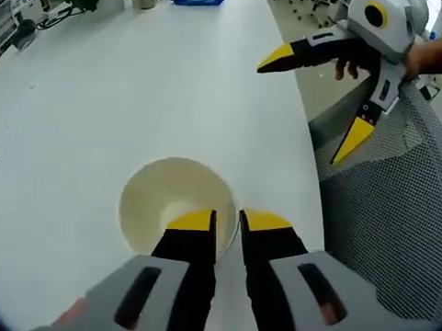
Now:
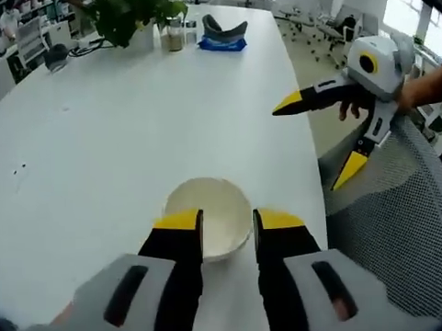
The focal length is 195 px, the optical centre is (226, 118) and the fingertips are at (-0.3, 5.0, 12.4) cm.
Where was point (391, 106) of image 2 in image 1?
[399, 68]
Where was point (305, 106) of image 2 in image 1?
[297, 61]
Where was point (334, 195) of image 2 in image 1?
[329, 167]
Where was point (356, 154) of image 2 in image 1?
[360, 121]
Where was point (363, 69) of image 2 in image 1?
[368, 21]
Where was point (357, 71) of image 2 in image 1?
[360, 23]
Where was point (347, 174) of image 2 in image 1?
[350, 144]
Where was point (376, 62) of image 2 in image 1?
[386, 14]
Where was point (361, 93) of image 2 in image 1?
[363, 50]
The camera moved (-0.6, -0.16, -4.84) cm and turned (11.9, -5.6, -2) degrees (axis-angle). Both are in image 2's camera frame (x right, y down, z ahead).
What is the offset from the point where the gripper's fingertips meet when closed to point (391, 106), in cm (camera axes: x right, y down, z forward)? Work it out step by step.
In image 1: (399, 68)
Lens distortion: too large to triangulate
Depth ≈ 18.0 cm
Right of the camera ≈ 20.9 cm
Down from the camera ≈ -1.5 cm
From the fingertips = (right, down, depth) − fingertips = (20.9, -1.5, 18.0) − (-0.3, 5.0, 12.4) = (21.2, -6.5, 5.6) cm
Between the fingers? no
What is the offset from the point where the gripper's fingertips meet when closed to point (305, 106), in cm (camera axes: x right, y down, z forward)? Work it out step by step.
In image 1: (297, 61)
Lens distortion: small
Without the rotation = (297, 61) rotated by (-11.9, 5.6, 2) degrees = (318, 104)
Shift in x = 318 − 305 = 13 px
Pixels from centre = 318 − 226 = 92 px
Depth = (focal length × move right − pixels from centre × move ahead) ÷ shift = (195 × (-0.6) − 92 × (-4.84)) ÷ 13 = (-117 − (-445.28)) ÷ 13 = 328.28 ÷ 13 = 25.3 cm
Right of the camera ≈ 10.8 cm
Down from the camera ≈ -1.7 cm
From the fingertips = (right, down, depth) − fingertips = (10.8, -1.7, 25.3) − (-0.3, 5.0, 12.4) = (11.1, -6.7, 12.9) cm
Between the fingers? no
